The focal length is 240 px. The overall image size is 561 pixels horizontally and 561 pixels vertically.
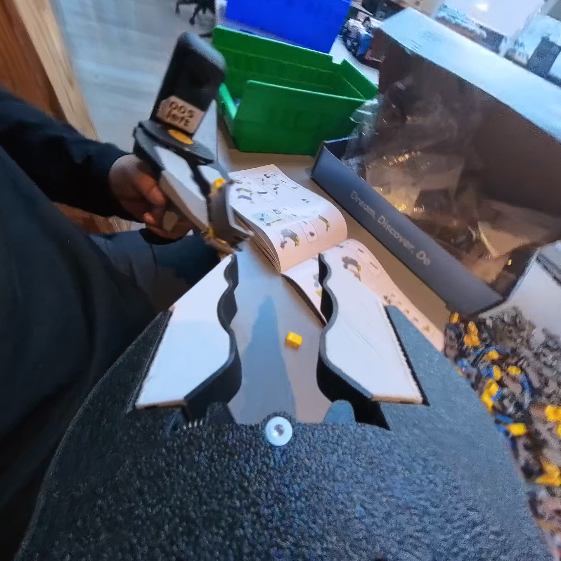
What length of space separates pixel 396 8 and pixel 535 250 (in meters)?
3.521

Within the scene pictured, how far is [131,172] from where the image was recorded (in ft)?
0.788

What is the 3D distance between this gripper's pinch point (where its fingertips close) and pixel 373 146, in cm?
29.2

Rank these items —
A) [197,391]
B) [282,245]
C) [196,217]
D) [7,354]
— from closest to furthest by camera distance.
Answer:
[197,391] → [7,354] → [196,217] → [282,245]

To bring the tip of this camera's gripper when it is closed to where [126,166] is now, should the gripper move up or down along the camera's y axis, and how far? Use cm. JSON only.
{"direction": "up", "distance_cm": 10.5}

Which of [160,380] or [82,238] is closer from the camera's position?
[160,380]

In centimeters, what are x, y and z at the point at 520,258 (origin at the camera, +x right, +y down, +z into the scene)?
(33.4, -3.0, 32.8)

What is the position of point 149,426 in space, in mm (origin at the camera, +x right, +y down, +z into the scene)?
(-31, 35, 56)

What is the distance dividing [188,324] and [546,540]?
332mm

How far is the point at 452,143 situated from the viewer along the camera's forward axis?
314 millimetres

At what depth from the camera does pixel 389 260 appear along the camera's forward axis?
13.47 inches

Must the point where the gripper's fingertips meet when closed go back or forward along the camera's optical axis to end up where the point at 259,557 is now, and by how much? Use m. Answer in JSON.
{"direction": "back", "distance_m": 0.116}

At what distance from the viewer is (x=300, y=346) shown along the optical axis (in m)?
0.236

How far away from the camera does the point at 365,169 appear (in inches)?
14.18

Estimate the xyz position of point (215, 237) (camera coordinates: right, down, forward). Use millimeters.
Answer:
(-51, -33, 185)

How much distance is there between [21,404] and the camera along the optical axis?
0.405ft

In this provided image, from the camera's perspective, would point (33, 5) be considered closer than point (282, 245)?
No

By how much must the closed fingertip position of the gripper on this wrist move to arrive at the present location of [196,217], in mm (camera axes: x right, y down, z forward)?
(-66, -36, 33)

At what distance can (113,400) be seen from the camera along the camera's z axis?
61mm

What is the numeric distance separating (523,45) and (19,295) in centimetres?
595.8

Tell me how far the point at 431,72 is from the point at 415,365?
1.185ft

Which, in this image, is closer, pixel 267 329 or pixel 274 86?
pixel 267 329

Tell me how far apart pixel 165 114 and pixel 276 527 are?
323mm

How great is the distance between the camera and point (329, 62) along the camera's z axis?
0.497 meters

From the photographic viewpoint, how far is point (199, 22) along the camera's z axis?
2.799 m

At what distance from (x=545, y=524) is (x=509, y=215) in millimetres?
341

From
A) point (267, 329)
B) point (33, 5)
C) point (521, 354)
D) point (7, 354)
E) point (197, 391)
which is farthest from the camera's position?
point (33, 5)
